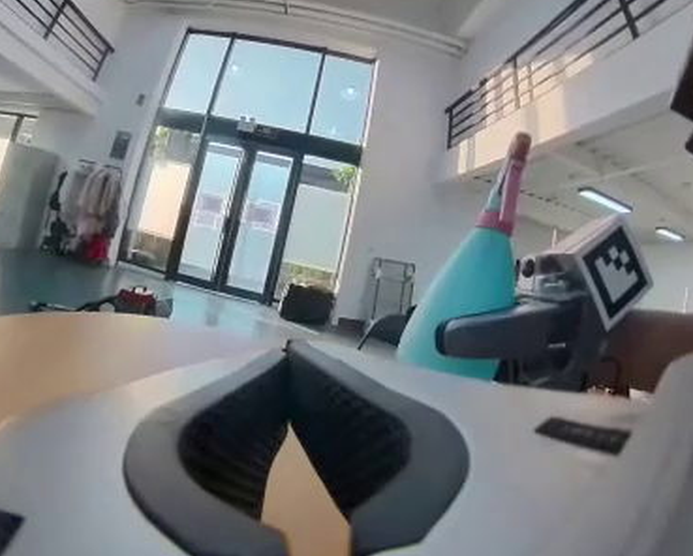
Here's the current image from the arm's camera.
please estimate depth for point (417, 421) About 0.17 m.
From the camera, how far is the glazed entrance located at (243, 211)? About 3.80 m.
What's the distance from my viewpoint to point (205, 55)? About 3.29 m.
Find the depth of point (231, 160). About 3.66 m.
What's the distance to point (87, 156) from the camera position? About 2.84 m.
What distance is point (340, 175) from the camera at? About 3.99 m.
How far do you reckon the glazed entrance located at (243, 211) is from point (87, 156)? About 2.64 m.
